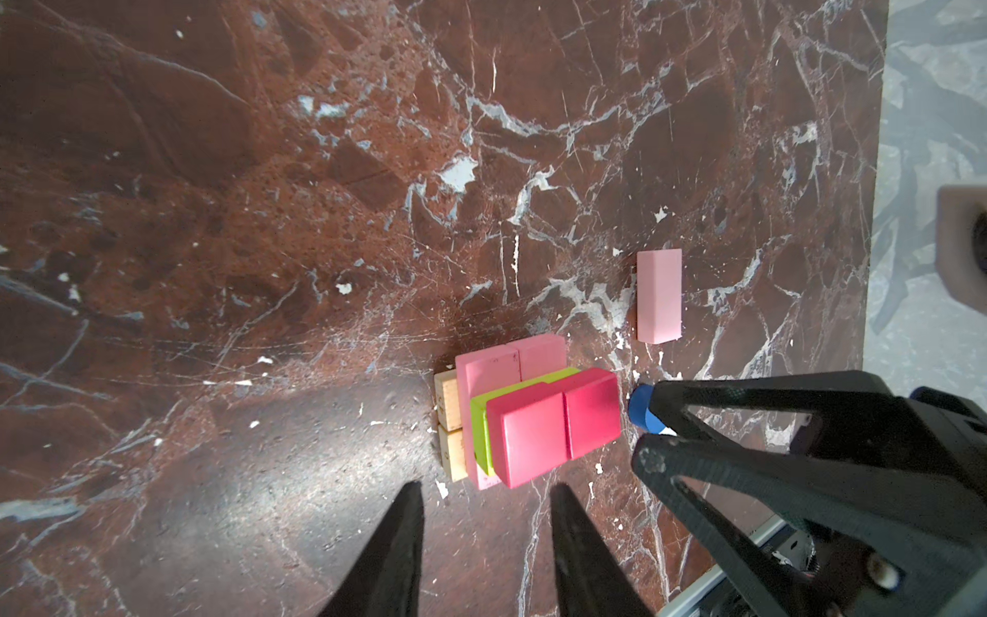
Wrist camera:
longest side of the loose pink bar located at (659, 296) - 6.0 cm
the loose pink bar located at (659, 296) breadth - 3.3 cm
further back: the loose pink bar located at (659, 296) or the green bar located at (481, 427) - the loose pink bar
